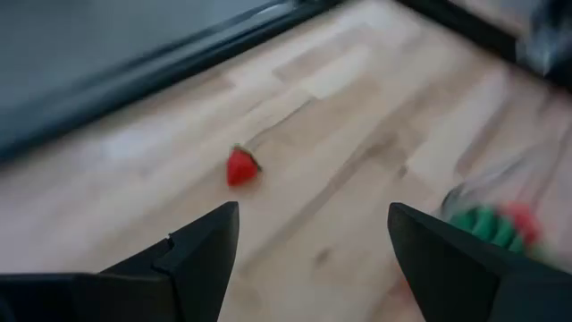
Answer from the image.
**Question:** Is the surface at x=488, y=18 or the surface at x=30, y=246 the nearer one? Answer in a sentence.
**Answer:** Of the surface at x=488, y=18 and the surface at x=30, y=246, the shallower in depth is the surface at x=30, y=246.

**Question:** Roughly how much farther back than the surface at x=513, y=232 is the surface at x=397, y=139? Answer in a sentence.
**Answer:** How much farther the surface at x=397, y=139 is than the surface at x=513, y=232 from the camera: 11.0 cm.

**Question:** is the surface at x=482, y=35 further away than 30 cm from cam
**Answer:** Yes.

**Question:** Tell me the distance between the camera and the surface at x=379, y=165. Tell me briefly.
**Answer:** The surface at x=379, y=165 is at a depth of 35.2 cm.

